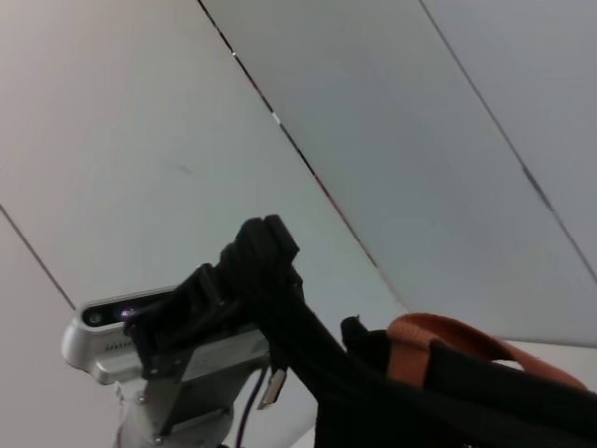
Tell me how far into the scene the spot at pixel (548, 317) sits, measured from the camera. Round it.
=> 25 inches
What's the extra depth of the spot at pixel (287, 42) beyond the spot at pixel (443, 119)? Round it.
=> 6 inches
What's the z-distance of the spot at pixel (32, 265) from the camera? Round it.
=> 30 inches
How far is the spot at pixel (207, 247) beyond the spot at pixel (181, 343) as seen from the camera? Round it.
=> 25 inches
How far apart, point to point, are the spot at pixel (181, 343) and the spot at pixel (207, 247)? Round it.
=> 25 inches
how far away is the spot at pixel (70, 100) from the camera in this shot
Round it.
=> 32 inches
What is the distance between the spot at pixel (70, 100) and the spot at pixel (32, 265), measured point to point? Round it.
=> 9 inches
